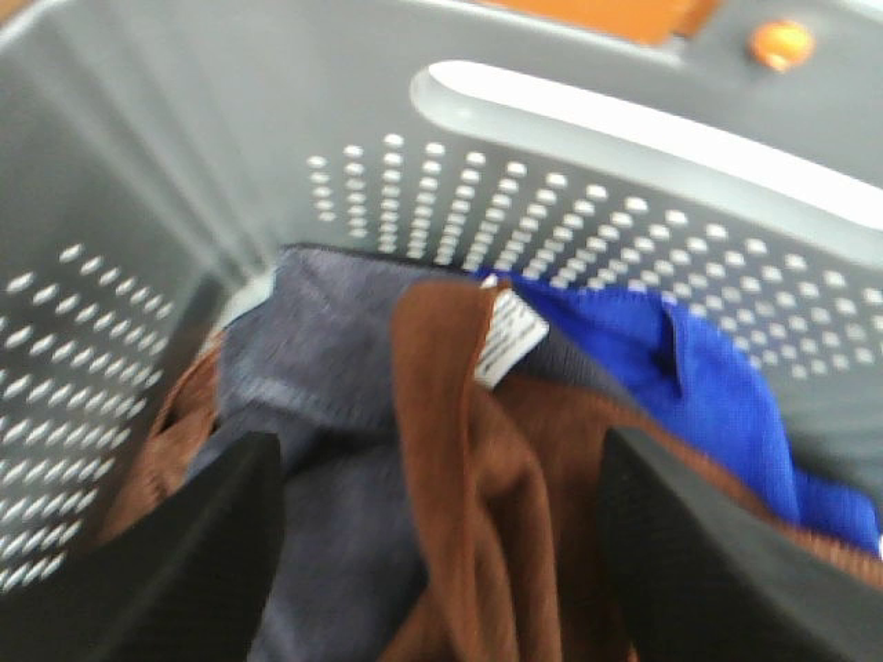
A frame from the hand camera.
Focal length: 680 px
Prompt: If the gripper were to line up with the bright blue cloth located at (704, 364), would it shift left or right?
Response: Right.

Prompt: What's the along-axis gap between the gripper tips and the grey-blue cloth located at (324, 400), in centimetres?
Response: 7.9 cm.

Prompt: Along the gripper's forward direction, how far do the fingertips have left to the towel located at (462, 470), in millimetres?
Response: 37 mm.

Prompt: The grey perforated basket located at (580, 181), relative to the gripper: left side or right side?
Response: Right.

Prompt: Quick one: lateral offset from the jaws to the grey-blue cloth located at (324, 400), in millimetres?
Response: Left by 33 mm.

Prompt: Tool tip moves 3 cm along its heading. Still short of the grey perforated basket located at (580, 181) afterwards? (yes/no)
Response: Yes.

